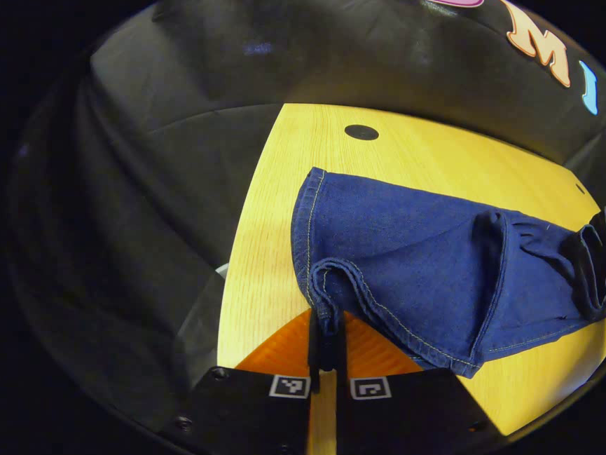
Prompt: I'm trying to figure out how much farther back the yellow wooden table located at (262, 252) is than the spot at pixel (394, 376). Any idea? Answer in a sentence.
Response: The range offset of the yellow wooden table located at (262, 252) beyond the spot at pixel (394, 376) is 12.4 cm.

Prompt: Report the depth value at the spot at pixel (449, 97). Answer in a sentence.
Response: The camera's distance to the spot at pixel (449, 97) comes out to 31.4 cm.

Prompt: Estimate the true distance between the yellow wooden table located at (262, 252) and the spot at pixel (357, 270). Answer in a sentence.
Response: Measured point to point, the yellow wooden table located at (262, 252) and the spot at pixel (357, 270) are 8.0 cm apart.

